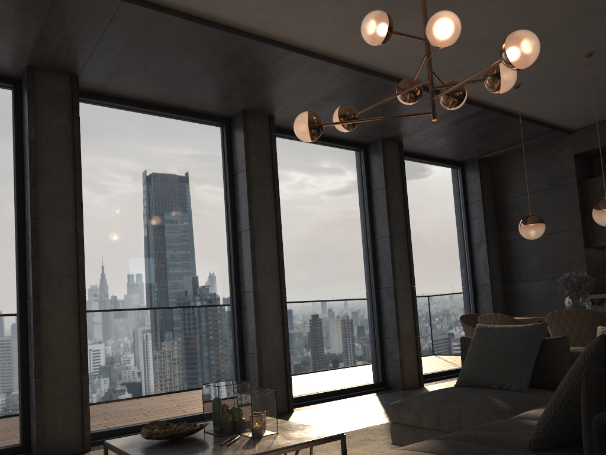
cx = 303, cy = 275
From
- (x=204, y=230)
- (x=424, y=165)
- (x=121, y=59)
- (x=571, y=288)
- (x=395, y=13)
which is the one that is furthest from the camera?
(x=424, y=165)

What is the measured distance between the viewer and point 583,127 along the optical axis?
657cm

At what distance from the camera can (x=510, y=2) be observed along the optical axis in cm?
375

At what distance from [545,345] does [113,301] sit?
135 inches

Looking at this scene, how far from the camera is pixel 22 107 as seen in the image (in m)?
4.25

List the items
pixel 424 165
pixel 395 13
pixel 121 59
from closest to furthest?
1. pixel 395 13
2. pixel 121 59
3. pixel 424 165

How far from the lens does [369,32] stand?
118 inches

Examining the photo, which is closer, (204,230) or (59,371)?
(59,371)

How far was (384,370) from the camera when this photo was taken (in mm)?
6280

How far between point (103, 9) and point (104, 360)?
2.70 meters

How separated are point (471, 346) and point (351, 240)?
2.90 metres

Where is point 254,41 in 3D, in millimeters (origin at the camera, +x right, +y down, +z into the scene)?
(-364, -1766, 3943)

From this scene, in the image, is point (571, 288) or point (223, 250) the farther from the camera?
point (223, 250)

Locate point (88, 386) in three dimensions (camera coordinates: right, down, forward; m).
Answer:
(-1.67, 0.87, 4.07)

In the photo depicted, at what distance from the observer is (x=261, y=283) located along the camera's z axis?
202 inches

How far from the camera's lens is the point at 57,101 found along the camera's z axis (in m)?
4.20

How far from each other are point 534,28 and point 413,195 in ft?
9.89

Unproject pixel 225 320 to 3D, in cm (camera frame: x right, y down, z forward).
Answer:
(-77, 45, 515)

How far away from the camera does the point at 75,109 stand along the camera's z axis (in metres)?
4.24

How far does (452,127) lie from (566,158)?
70.1 inches

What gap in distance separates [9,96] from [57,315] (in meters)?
1.84

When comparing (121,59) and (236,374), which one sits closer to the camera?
(121,59)

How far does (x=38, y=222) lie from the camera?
4.02 m
